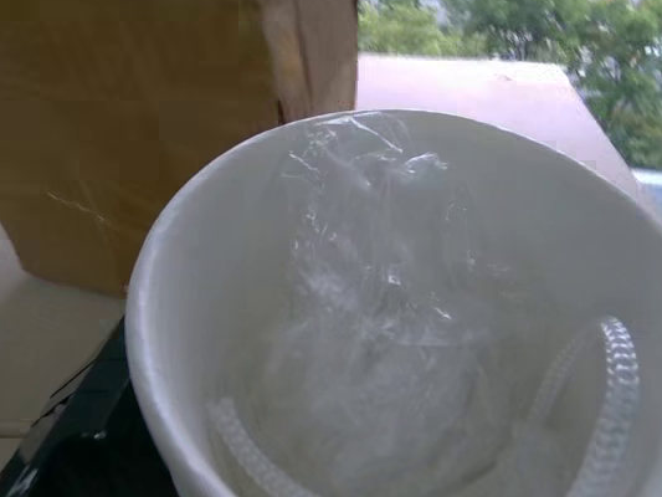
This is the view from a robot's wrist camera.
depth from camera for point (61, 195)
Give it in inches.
7.7 in
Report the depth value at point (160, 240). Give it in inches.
2.4 in
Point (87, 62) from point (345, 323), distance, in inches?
4.5 in
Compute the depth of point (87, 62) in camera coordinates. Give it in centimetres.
14.5 cm
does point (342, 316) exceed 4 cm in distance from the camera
yes
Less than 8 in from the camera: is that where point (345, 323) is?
yes
